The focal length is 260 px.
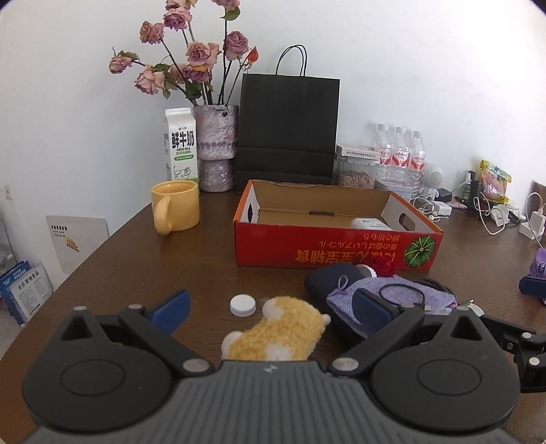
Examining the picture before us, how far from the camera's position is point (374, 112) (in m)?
0.682

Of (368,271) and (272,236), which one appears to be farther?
(272,236)

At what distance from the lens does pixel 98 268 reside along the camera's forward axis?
13.10 inches

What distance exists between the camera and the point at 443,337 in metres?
0.064

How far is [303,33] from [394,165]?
488mm

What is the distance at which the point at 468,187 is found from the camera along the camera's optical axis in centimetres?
71.6

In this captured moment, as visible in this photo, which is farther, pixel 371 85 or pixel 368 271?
pixel 371 85

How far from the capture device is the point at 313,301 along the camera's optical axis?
0.306 metres

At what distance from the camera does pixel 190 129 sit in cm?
58.1

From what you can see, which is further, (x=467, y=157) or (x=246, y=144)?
(x=467, y=157)

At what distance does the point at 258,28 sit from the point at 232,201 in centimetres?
53.4

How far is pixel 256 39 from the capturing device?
1.984 ft

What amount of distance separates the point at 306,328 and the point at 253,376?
5.97 inches

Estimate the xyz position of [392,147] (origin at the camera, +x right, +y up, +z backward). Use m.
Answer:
(0.368, 0.248, -0.692)

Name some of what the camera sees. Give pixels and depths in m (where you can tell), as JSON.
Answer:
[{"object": "yellow mug", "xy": [176, 207], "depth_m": 0.441}, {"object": "white cap", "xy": [242, 305], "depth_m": 0.282}, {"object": "red cardboard box", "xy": [338, 248], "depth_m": 0.351}, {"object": "small white container", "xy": [370, 224]}, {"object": "purple cloth pouch", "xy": [392, 294], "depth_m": 0.255}]

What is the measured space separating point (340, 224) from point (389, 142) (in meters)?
0.372

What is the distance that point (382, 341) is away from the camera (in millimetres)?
69

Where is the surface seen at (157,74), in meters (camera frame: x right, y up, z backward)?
(-0.266, 0.356, -0.469)
